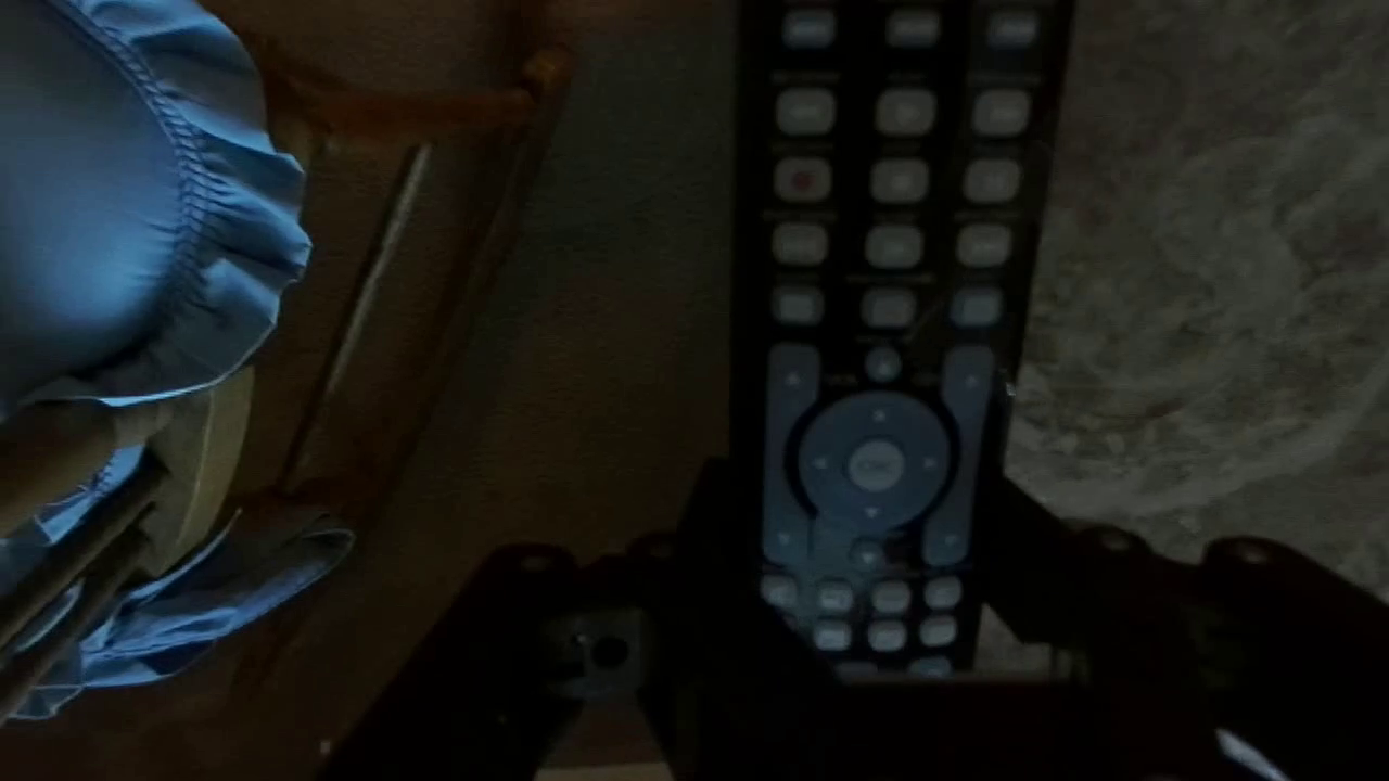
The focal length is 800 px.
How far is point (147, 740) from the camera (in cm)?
94.5
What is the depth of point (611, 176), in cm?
72.8
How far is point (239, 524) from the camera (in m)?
0.532
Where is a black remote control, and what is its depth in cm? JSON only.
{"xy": [899, 93], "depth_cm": 11.6}
